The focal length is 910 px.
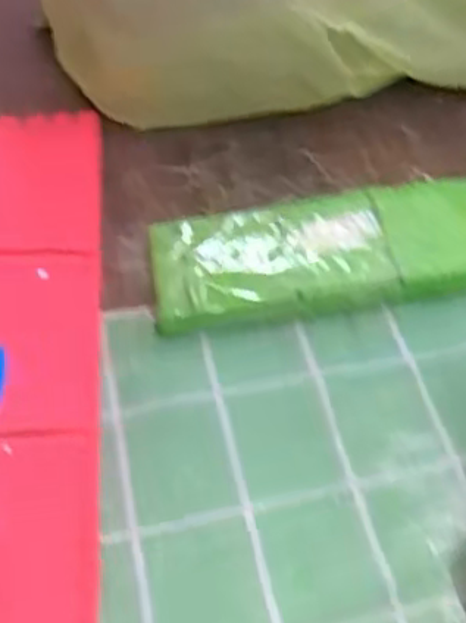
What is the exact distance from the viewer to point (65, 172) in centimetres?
39.3

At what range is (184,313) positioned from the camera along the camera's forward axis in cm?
35.3

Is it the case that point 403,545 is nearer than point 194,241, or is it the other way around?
point 403,545

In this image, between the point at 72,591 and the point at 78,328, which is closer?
the point at 72,591

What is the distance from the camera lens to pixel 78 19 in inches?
17.49

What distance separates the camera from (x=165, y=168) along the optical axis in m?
0.419

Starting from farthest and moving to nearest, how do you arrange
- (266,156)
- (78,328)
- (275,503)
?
(266,156)
(78,328)
(275,503)

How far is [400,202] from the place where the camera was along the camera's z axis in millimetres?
390

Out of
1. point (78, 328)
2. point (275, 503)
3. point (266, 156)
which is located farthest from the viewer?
point (266, 156)

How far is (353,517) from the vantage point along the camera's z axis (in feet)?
1.022

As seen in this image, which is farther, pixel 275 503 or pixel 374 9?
pixel 374 9

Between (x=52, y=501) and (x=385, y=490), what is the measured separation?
11.2 centimetres

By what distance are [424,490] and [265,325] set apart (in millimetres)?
87

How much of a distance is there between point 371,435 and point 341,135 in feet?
0.547

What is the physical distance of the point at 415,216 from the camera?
384 mm

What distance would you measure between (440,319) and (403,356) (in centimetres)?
2.4

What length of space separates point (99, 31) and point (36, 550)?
10.28 inches

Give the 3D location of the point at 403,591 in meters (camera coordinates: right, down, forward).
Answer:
(0.054, 0.089, 0.294)

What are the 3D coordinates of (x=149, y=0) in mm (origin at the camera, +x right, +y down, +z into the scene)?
(-38, -140, 403)

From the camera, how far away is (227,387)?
34.4 cm

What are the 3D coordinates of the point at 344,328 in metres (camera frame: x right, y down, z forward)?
(0.044, 0.007, 0.355)

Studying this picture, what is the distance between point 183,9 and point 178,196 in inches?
3.32

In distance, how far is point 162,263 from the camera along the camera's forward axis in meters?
0.366
